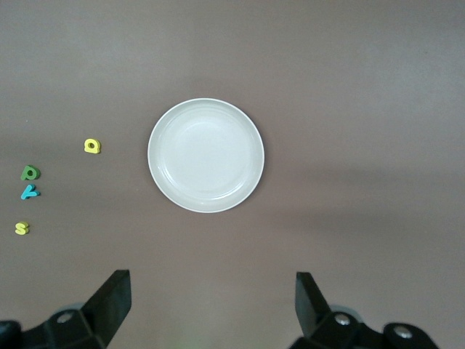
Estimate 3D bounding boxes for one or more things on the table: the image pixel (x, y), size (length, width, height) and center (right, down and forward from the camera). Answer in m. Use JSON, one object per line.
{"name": "white plate", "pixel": [205, 155], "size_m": [0.194, 0.194, 0.019], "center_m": [-0.046, -0.030, 0.494]}

